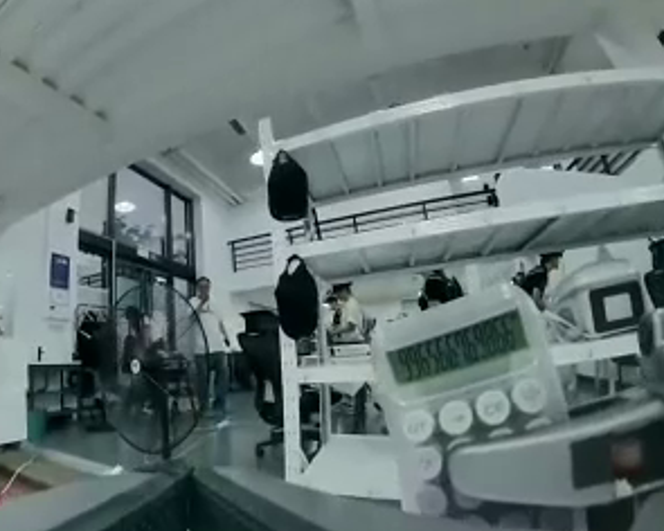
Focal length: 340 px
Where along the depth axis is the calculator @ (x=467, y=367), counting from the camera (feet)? 0.6
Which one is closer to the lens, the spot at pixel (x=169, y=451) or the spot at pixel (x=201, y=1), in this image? spot at pixel (x=169, y=451)
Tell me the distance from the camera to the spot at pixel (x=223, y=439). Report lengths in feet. 8.9
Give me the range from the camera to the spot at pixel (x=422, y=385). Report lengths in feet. 0.7
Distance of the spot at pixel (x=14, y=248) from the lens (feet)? 8.5
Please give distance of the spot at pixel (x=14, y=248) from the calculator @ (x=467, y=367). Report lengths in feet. 13.7
